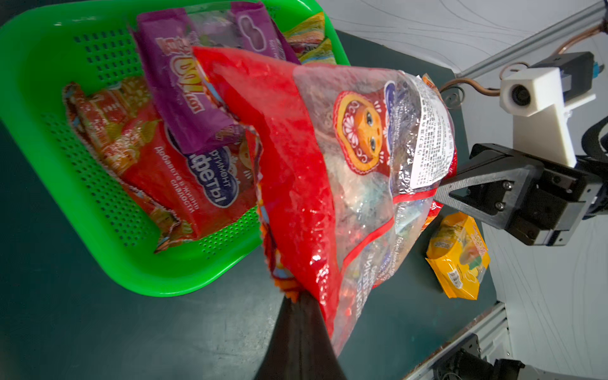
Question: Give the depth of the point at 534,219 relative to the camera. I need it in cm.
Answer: 20.3 centimeters

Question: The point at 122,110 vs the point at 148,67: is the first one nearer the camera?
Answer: no

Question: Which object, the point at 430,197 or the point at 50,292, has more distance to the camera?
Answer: the point at 50,292

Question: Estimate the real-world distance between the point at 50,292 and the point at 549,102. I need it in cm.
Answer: 50.2 centimeters

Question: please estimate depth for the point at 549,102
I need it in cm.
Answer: 17.2 centimeters

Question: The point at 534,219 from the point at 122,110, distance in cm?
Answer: 44.3 centimeters

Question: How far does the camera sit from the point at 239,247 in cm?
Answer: 23.2 centimeters

